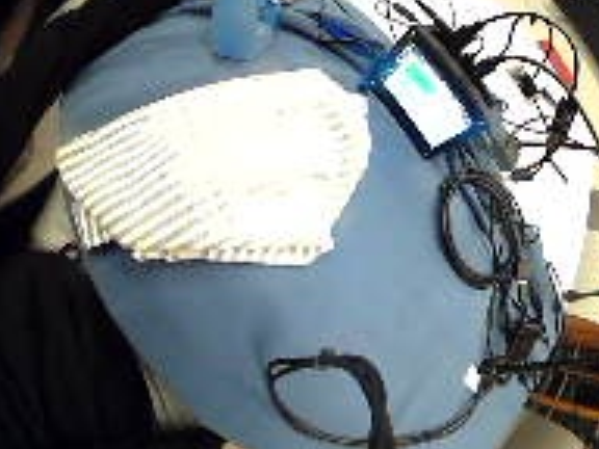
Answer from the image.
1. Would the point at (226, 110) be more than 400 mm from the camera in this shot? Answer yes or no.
no
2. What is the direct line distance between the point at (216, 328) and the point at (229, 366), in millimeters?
35 mm
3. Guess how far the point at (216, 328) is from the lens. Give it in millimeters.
183 mm
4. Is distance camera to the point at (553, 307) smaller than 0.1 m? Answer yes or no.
no
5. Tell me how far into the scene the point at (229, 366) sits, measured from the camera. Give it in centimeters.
17.9 cm
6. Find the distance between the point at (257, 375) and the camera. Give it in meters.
0.180 m
